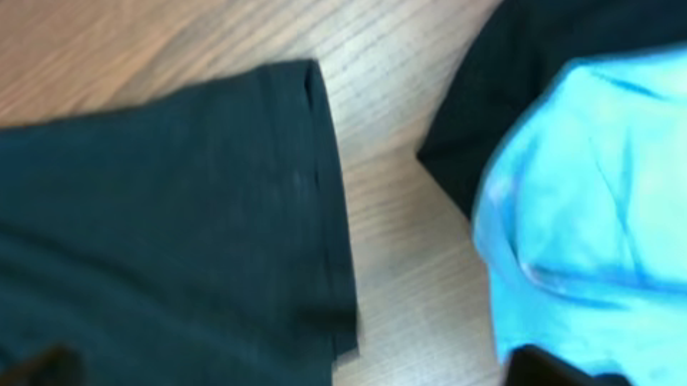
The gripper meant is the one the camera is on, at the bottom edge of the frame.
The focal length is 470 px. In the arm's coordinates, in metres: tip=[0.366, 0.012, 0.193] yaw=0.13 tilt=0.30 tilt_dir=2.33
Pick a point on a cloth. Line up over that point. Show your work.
Cloth: pixel (616, 222)
Where the gripper would land: (353, 195)
Error right in the image ≈ 0.142 m
Error up in the image ≈ -0.007 m
Image right, in the arm's axes = (cos(yaw), sin(yaw)) = (cos(0.13), sin(0.13)) = (0.992, 0.130)
Image up, in the arm's axes = (-sin(yaw), cos(yaw)) = (-0.130, 0.992)
Move = error right × image right + error up × image up = 0.142 × (0.992, 0.130) + (-0.007) × (-0.130, 0.992) = (0.142, 0.012) m
Goal = tip + move = (0.366, 0.012) + (0.142, 0.012) = (0.508, 0.024) m
Length of the move = √(0.142² + 0.012²) = 0.143 m
Lined up before moving (within 0.02 m)? 0.143 ≥ 0.02, so no
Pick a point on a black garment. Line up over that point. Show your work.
Black garment: pixel (127, 233)
Where the gripper would land: (353, 195)
Error right in the image ≈ -0.157 m
Error up in the image ≈ -0.033 m
Image right, in the arm's axes = (cos(yaw), sin(yaw)) = (cos(0.13), sin(0.13)) = (0.992, 0.130)
Image up, in the arm's axes = (-sin(yaw), cos(yaw)) = (-0.130, 0.992)
Move = error right × image right + error up × image up = -0.157 × (0.992, 0.130) + (-0.033) × (-0.130, 0.992) = (-0.151, -0.053) m
Goal = tip + move = (0.366, 0.012) + (-0.151, -0.053) = (0.215, -0.041) m
Length of the move = √((-0.151)² + (-0.053)²) = 0.160 m
Lined up before moving (within 0.02 m)? 0.160 ≥ 0.02, so no
